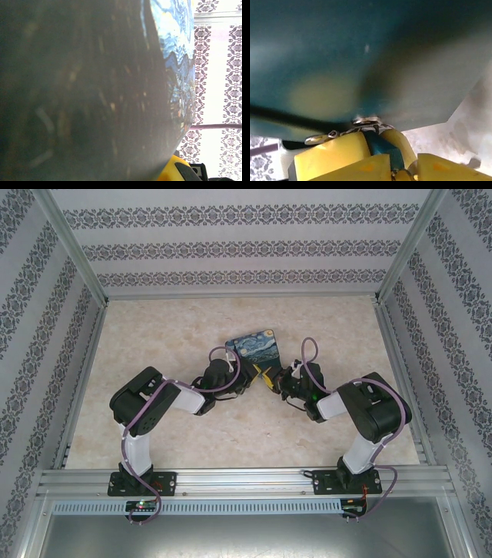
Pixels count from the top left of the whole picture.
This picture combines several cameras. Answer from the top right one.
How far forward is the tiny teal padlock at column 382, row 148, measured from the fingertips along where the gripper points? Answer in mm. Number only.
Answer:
8
